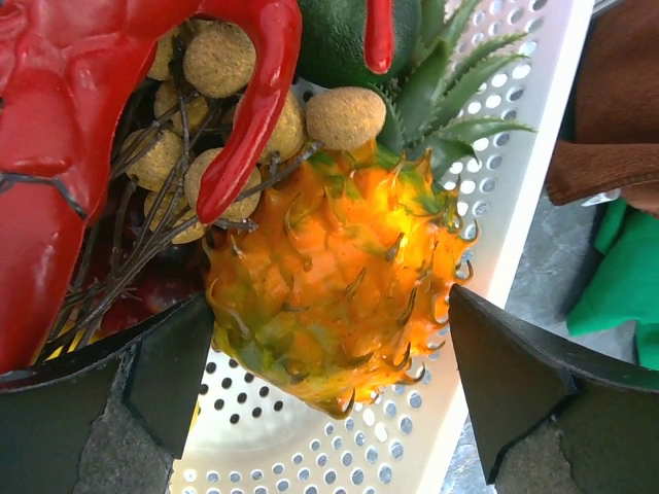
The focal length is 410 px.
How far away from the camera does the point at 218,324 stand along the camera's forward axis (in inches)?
5.60

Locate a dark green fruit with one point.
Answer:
(340, 41)

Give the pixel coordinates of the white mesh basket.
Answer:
[516, 237]

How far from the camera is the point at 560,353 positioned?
8.6cm

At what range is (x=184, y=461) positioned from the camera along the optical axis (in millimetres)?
200

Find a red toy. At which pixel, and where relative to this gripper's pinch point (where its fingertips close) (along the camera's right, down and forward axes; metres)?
[62, 124], offset (-0.055, -0.044, -0.067)

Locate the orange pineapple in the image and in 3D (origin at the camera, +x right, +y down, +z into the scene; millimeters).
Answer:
[330,277], at (-2, 9, 125)

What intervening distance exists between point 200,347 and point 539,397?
0.326 ft

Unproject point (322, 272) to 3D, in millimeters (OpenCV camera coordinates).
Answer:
(-4, 7, 125)

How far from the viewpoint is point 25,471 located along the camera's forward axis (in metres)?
0.062

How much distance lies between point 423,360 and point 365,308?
0.063m

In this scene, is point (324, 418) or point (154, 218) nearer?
point (154, 218)

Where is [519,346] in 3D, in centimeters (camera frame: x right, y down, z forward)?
(4.2, 2.2, 9.2)

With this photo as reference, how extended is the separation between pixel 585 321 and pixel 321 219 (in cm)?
23.9

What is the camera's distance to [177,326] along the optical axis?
0.375 ft

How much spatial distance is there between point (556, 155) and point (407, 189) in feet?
0.562

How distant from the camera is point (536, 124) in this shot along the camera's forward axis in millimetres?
170

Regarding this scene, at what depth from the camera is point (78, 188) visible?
0.084 meters

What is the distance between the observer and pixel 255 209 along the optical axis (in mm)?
133

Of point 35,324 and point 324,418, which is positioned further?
point 324,418
